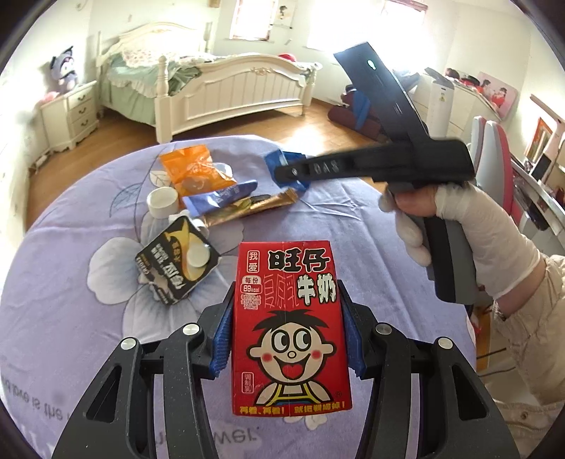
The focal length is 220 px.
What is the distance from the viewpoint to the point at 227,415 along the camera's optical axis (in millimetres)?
104

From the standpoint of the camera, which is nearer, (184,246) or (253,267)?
(253,267)

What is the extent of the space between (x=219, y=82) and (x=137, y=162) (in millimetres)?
1431

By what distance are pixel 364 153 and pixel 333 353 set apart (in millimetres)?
110

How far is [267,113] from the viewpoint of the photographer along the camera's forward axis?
7.245 ft

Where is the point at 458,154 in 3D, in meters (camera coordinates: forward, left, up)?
(0.088, -0.099, 0.046)

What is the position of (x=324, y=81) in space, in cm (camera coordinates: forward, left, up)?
(280.0, -63.7, 245.5)

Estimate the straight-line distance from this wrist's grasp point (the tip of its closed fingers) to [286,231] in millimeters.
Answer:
100

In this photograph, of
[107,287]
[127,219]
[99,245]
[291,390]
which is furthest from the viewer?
[127,219]

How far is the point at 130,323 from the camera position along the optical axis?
12.8 cm

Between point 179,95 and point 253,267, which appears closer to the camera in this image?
point 253,267

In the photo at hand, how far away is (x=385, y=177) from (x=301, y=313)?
0.090 metres

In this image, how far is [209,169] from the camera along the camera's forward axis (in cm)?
22.9

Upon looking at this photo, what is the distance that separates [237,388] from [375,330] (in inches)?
2.45

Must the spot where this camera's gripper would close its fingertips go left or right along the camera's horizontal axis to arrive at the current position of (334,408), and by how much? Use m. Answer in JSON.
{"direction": "right", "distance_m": 0.022}

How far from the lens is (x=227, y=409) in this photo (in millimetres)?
106

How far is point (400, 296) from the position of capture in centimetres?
19.1

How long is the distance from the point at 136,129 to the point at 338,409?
2344mm

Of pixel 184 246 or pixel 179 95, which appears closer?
pixel 184 246

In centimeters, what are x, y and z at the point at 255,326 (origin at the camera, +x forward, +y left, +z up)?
(9.1, 1.3, -4.0)

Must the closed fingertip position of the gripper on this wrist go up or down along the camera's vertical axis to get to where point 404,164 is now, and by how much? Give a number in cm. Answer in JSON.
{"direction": "up", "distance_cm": 7.6}

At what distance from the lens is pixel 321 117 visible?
98.68 inches

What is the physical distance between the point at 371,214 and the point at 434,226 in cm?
13.9

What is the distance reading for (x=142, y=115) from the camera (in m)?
1.159

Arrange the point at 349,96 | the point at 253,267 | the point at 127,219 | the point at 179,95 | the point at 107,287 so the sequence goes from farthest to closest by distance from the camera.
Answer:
1. the point at 349,96
2. the point at 179,95
3. the point at 127,219
4. the point at 107,287
5. the point at 253,267

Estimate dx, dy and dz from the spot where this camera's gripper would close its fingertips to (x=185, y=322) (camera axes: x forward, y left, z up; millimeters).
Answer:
(12, 74, -30)

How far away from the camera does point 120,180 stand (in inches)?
8.71
